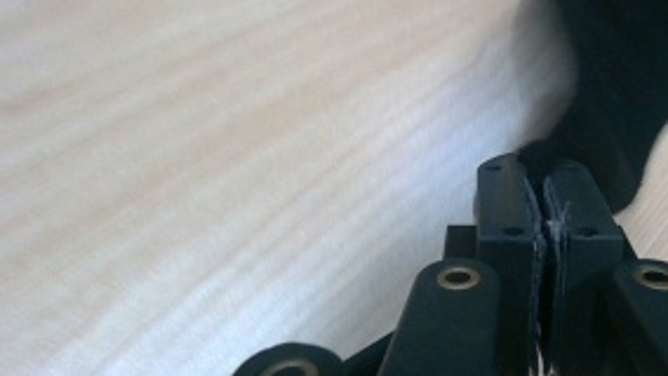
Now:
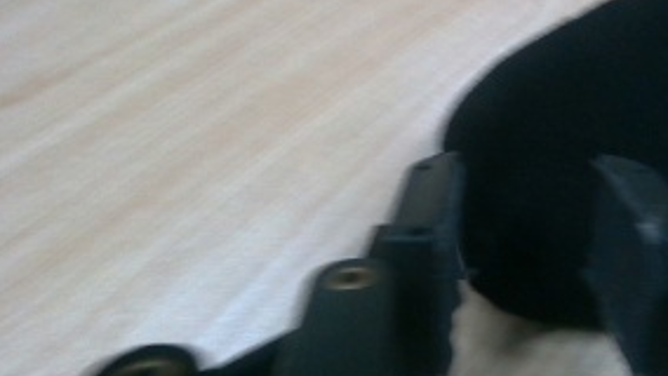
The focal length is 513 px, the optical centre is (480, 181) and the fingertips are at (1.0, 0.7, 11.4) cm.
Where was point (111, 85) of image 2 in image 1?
[107, 100]
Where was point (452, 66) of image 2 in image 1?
[406, 101]
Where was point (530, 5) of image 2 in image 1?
[473, 57]
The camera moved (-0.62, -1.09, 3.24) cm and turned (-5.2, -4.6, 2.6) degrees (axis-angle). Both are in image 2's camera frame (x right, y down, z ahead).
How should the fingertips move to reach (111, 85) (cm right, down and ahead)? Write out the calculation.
In image 1: (107, 100)
Lens distortion: small
With the camera's turn undone = (107, 100) rotated by (5.2, 4.6, -2.6) degrees = (157, 73)
Disparity in x = 157 − 111 = 46 px
Pixels from centre = 157 − 480 = -323 px
Depth = (focal length × move right − pixels from centre × move ahead) ÷ disparity = (513 × (-0.62) − (-323) × 3.24) ÷ 46 = (-318.06 − (-1046.52)) ÷ 46 = 728.46 ÷ 46 = 15.8 cm
Right of the camera ≈ -11.5 cm
Down from the camera ≈ -3.0 cm
Offset = (right, down, depth) − fingertips = (-11.5, -3.0, 15.8) − (1.0, 0.7, 11.4) = (-12.5, -3.7, 4.4) cm
Between the fingers? no
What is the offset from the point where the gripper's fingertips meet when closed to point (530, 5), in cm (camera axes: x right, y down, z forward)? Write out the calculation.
In image 1: (473, 57)
Lens distortion: small
With the camera's turn undone = (473, 57) rotated by (5.2, 4.6, -2.6) degrees = (508, 6)
Disparity in x = 508 − 530 = -22 px
Pixels from centre = 508 − 480 = 28 px
Depth = (focal length × move right − pixels from centre × move ahead) ÷ disparity = (513 × (-0.62) − 28 × 3.24) ÷ (-22) = (-318.06 − 90.72) ÷ (-22) = -408.78 ÷ (-22) = 18.6 cm
Right of the camera = (x − centre x) × depth ÷ focal length = (530 − 480) × 18.6 ÷ 513 = 1.8 cm
Down from the camera = (y − centre y) × depth ÷ focal length = (5 − 181) × 18.6 ÷ 513 = -6.4 cm
Offset = (right, down, depth) − fingertips = (1.8, -6.4, 18.6) − (1.0, 0.7, 11.4) = (0.8, -7.1, 7.2) cm
Between the fingers? no
